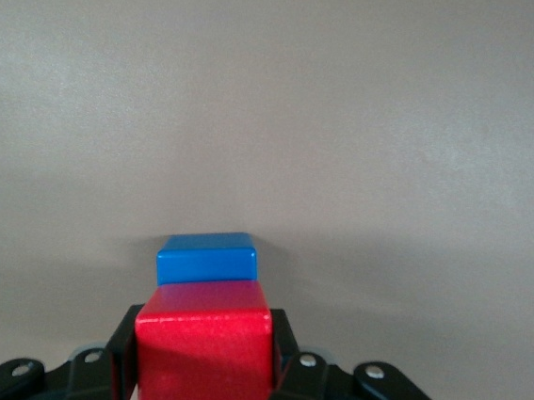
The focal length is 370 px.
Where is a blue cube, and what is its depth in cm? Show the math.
Location: (206, 257)
Opposite edges: (156, 261), (256, 255)
Apparent size = sqrt((256 - 156)**2 + (261 - 255)**2) = 100 px
Actual size ~ 4.9 cm
Depth = focal length * actual size / apparent size = 370 * 4.9 / 100 = 18.1 cm
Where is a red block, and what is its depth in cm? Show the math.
Location: (202, 344)
Opposite edges: (138, 351), (272, 349)
Apparent size = sqrt((272 - 138)**2 + (351 - 349)**2) = 134 px
Actual size ~ 4.8 cm
Depth = focal length * actual size / apparent size = 370 * 4.8 / 134 = 13.3 cm
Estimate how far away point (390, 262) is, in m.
0.231
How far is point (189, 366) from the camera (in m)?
0.133
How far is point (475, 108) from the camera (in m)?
0.226
